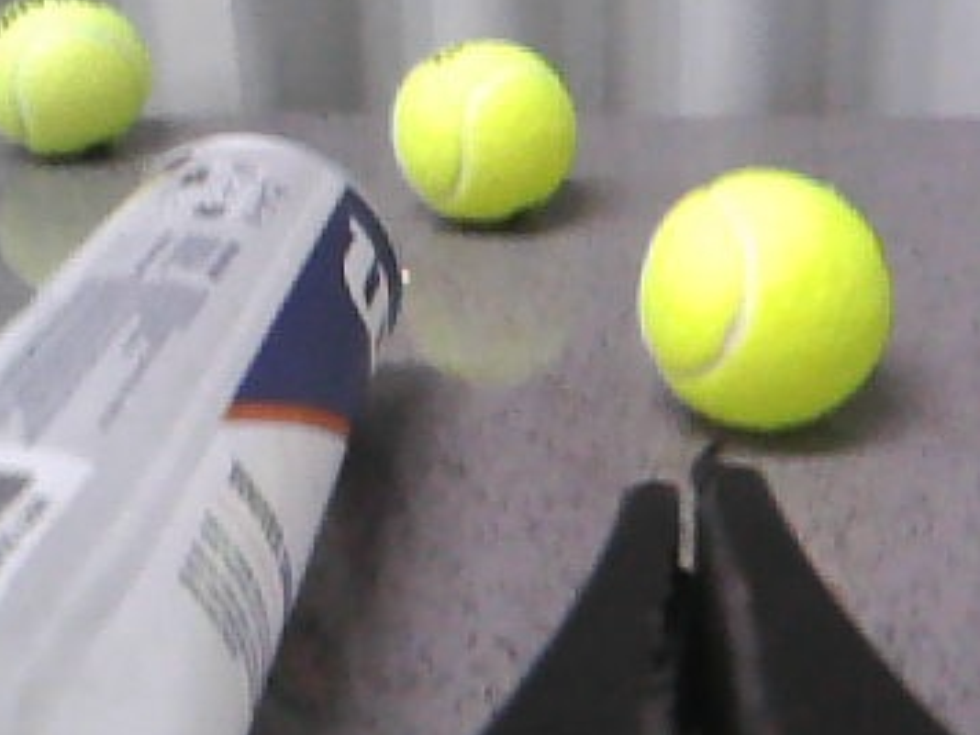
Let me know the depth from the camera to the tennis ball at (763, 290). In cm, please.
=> The depth is 33.0 cm.
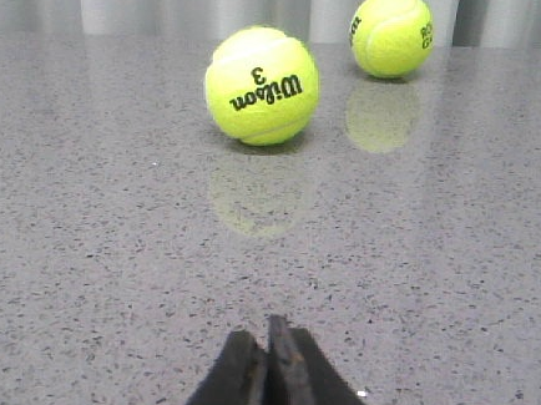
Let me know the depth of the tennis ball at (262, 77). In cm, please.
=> The depth is 34.2 cm.
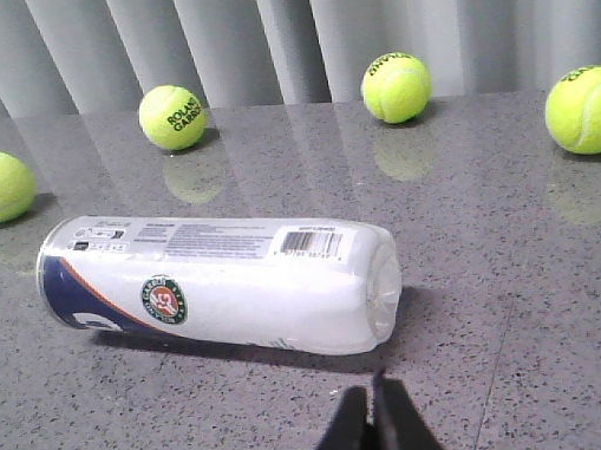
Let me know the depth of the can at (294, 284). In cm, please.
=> The depth is 28.7 cm.
